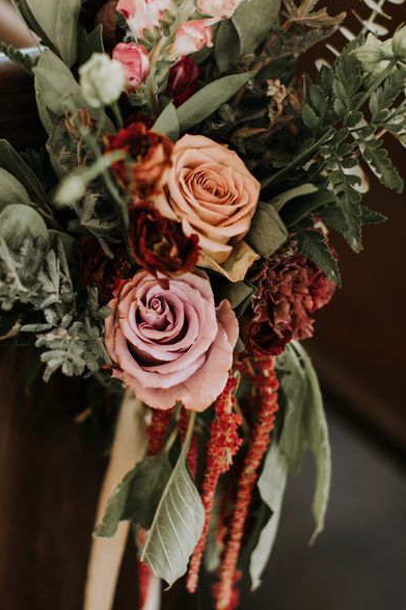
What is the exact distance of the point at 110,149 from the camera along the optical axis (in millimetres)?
622

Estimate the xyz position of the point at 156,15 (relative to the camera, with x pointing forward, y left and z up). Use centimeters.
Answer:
(67, 3, 17)

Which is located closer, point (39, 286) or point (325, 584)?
point (39, 286)

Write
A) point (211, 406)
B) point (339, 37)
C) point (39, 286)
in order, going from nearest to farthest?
point (39, 286), point (211, 406), point (339, 37)

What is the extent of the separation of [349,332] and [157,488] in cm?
107

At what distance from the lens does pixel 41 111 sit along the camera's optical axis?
28.6 inches

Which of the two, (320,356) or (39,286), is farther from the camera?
(320,356)

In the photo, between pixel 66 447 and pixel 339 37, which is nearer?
pixel 66 447

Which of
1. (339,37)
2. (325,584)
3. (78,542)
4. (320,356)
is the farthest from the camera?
(325,584)

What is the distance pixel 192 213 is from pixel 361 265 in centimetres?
118

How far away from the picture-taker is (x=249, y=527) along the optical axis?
932 millimetres

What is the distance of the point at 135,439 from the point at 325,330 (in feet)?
3.26

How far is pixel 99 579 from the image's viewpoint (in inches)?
38.6

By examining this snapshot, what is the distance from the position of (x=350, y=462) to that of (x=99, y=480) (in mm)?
1539

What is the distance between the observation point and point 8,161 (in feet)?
2.41

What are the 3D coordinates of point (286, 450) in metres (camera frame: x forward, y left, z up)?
(0.89, -0.06, -0.11)

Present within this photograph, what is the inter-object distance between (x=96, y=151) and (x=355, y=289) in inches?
49.6

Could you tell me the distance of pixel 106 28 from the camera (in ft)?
2.40

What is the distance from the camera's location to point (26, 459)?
3.14 ft

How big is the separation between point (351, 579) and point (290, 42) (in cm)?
163

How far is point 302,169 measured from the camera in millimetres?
762

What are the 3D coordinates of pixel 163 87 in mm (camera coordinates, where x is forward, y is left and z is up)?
(733, 26, 142)

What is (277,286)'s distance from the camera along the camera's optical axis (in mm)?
734
